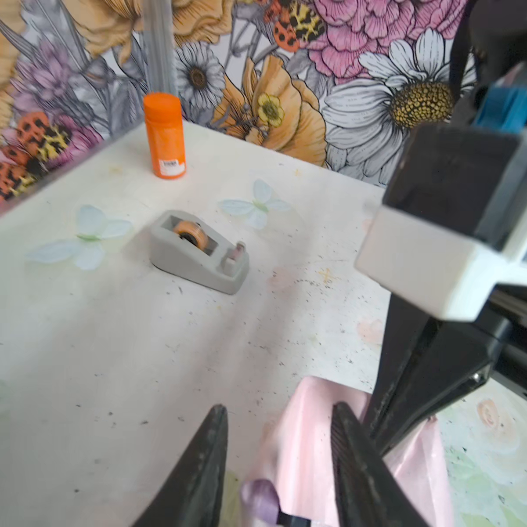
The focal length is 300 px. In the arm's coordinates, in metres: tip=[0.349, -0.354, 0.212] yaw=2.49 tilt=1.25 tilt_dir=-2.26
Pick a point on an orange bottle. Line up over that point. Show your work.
Orange bottle: pixel (165, 136)
Where the gripper would land: (260, 471)
Error right in the picture: about -0.151 m
Error up in the picture: about 0.391 m
Picture right, in the arm's axes = (cos(yaw), sin(yaw)) = (cos(2.49), sin(2.49)) = (-0.795, 0.606)
Picture up, in the arm's axes = (-sin(yaw), cos(yaw)) = (-0.606, -0.795)
Move = error right * picture right + error up * picture up = -0.151 * (-0.795, 0.606) + 0.391 * (-0.606, -0.795) = (-0.117, -0.402) m
Target = tip + move = (0.349, -0.354) + (-0.117, -0.402) = (0.232, -0.756) m
Length of the move = sqrt((-0.117)^2 + (-0.402)^2) = 0.419 m
Lined up before the move (within 0.02 m)? 0.419 >= 0.02, so no
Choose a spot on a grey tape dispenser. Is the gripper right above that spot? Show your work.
Grey tape dispenser: pixel (200, 248)
Where the gripper would land: (260, 471)
Error right in the picture: about -0.072 m
Error up in the picture: about 0.220 m
Picture right, in the arm's axes = (cos(yaw), sin(yaw)) = (cos(2.49), sin(2.49)) = (-0.795, 0.606)
Picture up, in the arm's axes = (-sin(yaw), cos(yaw)) = (-0.606, -0.795)
Move = error right * picture right + error up * picture up = -0.072 * (-0.795, 0.606) + 0.220 * (-0.606, -0.795) = (-0.076, -0.219) m
Target = tip + move = (0.349, -0.354) + (-0.076, -0.219) = (0.273, -0.573) m
Length of the move = sqrt((-0.076)^2 + (-0.219)^2) = 0.232 m
Lined up (within 0.02 m)? 0.232 >= 0.02, so no
